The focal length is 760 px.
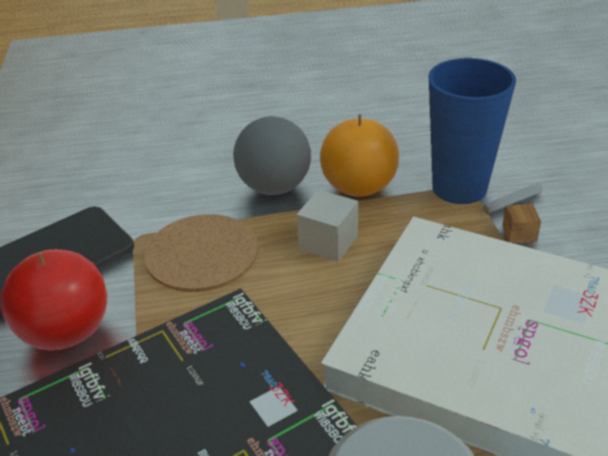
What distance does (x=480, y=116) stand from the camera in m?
0.572

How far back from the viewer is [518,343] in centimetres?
48.0

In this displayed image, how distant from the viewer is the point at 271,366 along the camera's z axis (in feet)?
1.609

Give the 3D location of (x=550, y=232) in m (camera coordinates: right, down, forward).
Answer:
(0.197, 0.003, 0.605)

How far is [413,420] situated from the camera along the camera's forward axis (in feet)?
1.064

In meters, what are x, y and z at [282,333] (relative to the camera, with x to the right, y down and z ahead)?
(-0.015, 0.074, 0.530)

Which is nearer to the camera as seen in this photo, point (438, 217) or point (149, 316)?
point (149, 316)

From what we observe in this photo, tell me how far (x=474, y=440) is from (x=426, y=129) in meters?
0.356

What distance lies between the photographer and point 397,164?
0.631 metres

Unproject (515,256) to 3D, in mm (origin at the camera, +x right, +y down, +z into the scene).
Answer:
(152, 21, 543)

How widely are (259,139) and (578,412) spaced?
0.318 meters

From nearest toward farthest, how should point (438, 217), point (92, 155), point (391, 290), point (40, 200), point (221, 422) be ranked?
point (221, 422)
point (391, 290)
point (438, 217)
point (40, 200)
point (92, 155)

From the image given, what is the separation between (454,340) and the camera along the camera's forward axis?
48.4 cm

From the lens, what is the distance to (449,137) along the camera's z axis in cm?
59.3

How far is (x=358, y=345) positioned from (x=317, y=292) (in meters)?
0.085

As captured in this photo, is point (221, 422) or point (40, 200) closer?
point (221, 422)

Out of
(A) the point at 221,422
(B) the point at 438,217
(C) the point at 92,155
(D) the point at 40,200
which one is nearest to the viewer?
(A) the point at 221,422

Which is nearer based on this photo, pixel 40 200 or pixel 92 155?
pixel 40 200

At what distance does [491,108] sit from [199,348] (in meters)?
0.278

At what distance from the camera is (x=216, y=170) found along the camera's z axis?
0.690 meters

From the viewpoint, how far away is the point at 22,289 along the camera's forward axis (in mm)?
491

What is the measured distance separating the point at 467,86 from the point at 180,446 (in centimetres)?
36.7

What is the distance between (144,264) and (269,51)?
373mm
